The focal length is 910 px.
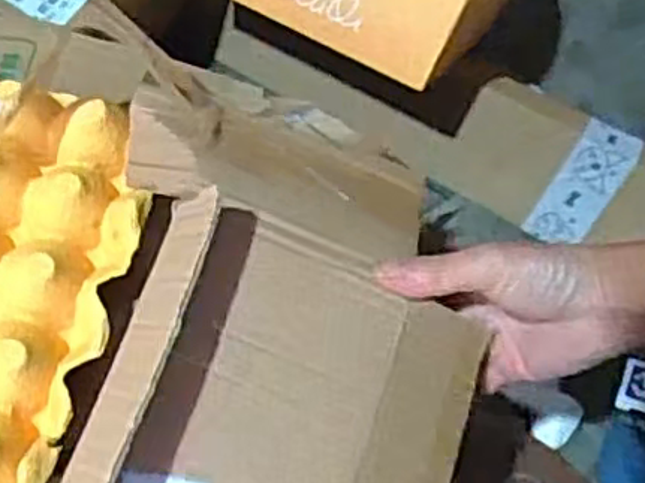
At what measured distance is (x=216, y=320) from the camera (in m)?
0.479

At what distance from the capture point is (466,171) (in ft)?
2.882

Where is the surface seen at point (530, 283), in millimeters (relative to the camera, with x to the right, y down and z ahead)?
(101, 19, 493)

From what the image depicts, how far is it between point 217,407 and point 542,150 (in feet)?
1.603

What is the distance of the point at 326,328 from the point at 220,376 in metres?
0.061

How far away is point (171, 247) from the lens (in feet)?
1.552

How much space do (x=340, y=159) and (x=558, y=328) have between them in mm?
154

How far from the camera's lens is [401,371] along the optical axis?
1.650ft

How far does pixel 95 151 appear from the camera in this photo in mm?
537

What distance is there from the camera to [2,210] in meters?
0.519

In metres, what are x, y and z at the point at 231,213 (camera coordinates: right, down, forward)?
(-0.050, -0.015, 0.500)

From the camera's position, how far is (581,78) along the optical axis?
40.65 inches

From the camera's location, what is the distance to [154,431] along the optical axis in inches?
18.36

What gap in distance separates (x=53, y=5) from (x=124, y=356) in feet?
1.161

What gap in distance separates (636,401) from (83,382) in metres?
0.271

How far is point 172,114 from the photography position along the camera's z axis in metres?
0.532

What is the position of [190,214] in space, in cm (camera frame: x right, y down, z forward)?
(-6.9, -1.4, 47.3)

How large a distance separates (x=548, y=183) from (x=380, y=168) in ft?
1.102
